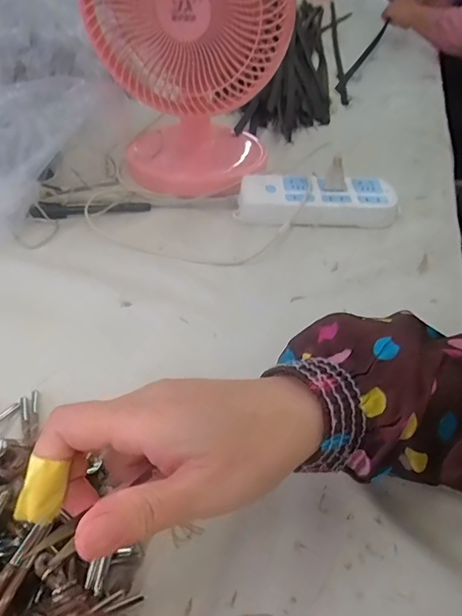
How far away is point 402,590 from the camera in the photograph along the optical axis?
0.262 meters

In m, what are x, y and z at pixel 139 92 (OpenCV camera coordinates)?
(-0.104, -0.246, 0.527)

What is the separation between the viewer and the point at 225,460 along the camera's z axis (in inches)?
7.50

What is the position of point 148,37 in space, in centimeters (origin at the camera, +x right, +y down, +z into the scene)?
(-9.0, -29.5, 50.3)

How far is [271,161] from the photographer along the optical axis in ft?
2.469

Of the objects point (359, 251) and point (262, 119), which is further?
point (262, 119)

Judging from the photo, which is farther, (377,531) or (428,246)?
(428,246)

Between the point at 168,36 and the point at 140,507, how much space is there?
0.483 metres

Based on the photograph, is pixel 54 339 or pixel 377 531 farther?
pixel 54 339

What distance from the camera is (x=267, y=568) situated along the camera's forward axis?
272mm

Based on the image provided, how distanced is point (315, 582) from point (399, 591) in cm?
4.7

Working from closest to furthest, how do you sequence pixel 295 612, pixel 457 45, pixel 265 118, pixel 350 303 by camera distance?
pixel 295 612 → pixel 350 303 → pixel 265 118 → pixel 457 45

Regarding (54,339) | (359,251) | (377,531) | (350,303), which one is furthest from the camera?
(359,251)

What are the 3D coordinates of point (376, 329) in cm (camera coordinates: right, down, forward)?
(7.9, 1.2, 25.1)

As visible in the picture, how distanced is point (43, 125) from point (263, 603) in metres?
0.483

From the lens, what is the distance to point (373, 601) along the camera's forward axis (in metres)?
0.259

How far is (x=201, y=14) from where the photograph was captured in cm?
46.8

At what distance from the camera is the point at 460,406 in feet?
0.857

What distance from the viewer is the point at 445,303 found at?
1.471 feet

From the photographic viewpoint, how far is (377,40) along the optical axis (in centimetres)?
131.8

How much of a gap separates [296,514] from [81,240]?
350 millimetres

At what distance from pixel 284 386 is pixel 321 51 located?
118.6cm

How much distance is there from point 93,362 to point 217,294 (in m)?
0.134
